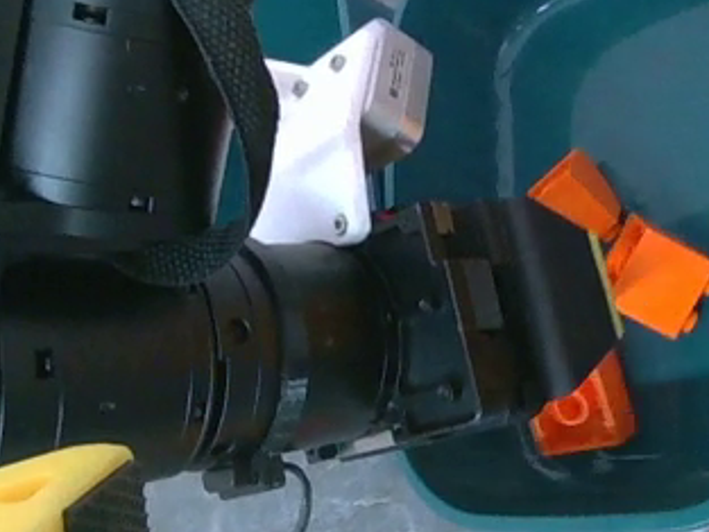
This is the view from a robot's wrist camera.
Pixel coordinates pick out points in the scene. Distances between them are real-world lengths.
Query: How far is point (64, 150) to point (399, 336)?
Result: ~10.9 cm
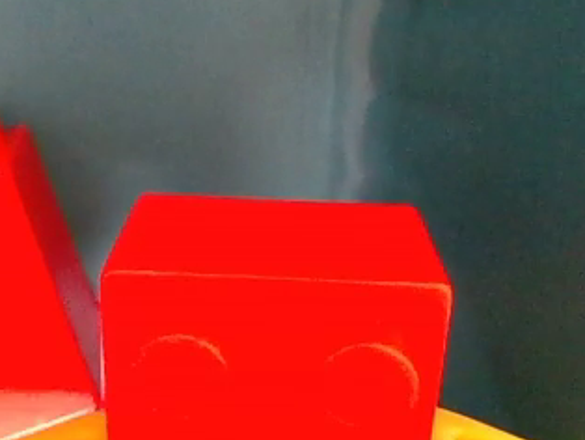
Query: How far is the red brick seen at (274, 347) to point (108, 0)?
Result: ~7.7 cm
